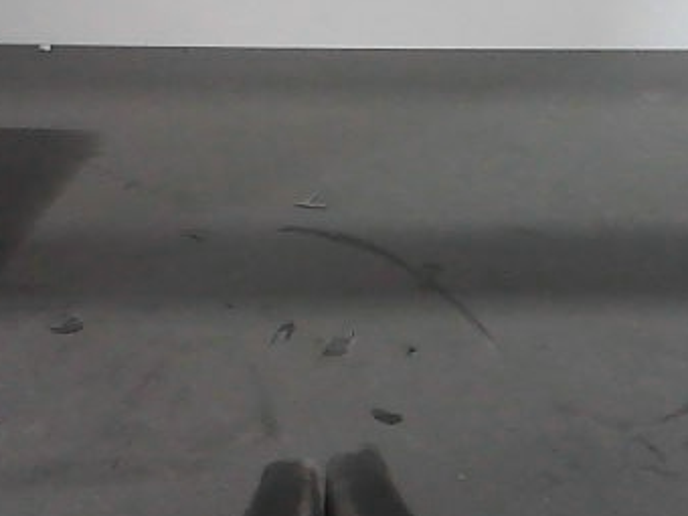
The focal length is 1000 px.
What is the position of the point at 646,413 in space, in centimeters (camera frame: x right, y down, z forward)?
(12.8, 6.6, 42.4)

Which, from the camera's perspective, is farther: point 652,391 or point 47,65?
point 47,65

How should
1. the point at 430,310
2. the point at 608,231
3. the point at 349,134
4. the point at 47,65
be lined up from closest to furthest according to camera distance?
the point at 430,310 → the point at 608,231 → the point at 349,134 → the point at 47,65

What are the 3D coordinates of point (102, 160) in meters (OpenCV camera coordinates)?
(-0.163, -0.066, 0.672)

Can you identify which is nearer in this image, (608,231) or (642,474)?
(642,474)

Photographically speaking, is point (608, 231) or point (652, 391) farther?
point (608, 231)

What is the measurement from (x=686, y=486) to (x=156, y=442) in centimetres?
20.5

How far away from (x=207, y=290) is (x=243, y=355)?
0.066m

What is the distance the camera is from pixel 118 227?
22.70 inches

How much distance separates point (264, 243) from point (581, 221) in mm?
194

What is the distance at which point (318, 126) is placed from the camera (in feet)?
2.472

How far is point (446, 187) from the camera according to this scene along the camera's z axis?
2.136ft

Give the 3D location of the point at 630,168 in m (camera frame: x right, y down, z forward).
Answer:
(0.197, -0.061, 0.694)

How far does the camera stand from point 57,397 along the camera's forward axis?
0.419 m

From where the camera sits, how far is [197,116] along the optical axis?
764mm

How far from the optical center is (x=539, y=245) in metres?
0.574

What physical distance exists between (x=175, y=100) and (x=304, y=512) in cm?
72.8

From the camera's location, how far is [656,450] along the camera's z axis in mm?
402

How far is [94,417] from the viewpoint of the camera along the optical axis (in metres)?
0.408

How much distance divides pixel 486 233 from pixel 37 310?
0.258 m

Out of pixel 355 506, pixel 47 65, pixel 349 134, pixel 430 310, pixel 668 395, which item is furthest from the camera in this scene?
pixel 47 65

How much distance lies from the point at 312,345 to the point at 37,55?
55.2 cm

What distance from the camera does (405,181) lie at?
0.660m
